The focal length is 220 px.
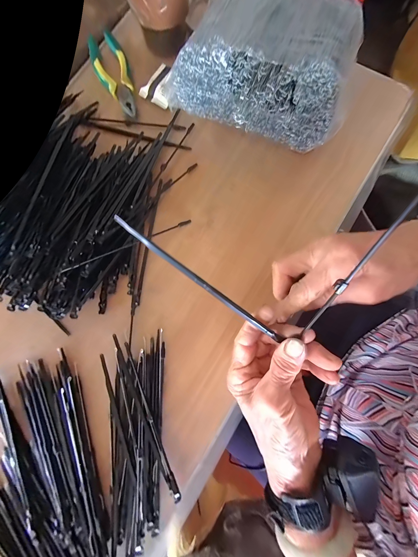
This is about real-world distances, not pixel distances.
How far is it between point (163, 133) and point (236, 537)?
2.069 feet

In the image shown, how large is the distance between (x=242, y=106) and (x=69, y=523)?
0.506 meters

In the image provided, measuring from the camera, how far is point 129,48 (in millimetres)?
342

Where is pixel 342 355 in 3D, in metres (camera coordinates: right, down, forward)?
(0.205, 0.118, 0.331)

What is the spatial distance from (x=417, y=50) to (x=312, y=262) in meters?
1.295

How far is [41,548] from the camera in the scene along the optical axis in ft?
0.776

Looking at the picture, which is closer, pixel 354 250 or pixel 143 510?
pixel 354 250

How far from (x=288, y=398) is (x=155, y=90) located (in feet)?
1.431

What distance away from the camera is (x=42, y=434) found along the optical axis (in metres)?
0.256

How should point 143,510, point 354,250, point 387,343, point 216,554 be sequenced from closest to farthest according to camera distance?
1. point 354,250
2. point 143,510
3. point 387,343
4. point 216,554

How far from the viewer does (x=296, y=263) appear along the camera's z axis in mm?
205

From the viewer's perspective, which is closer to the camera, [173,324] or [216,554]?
[173,324]

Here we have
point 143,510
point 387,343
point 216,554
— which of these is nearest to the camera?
point 143,510

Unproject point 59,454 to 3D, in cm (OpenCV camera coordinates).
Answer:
(-17.0, 20.0, 24.7)

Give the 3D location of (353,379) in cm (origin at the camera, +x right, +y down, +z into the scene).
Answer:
(19.9, 14.0, 29.9)

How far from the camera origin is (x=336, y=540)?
18.2 cm

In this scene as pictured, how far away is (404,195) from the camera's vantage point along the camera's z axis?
24.50 inches

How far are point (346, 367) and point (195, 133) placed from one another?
0.401 m

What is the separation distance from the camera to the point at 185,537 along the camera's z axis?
1.305ft

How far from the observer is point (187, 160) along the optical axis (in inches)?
12.46

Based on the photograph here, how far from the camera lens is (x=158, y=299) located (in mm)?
285

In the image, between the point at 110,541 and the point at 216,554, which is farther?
the point at 216,554

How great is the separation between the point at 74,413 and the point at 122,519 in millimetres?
123
